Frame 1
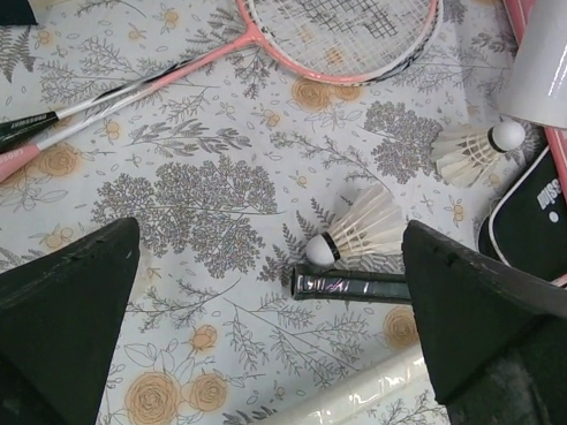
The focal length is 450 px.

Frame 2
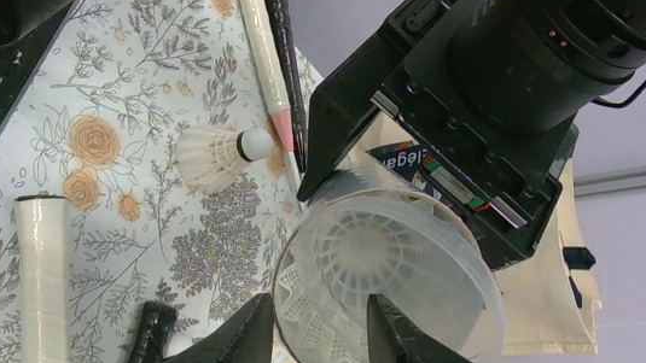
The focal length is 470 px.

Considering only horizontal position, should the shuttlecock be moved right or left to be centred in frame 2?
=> Right
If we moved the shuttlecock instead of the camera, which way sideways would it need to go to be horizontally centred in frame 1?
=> Left
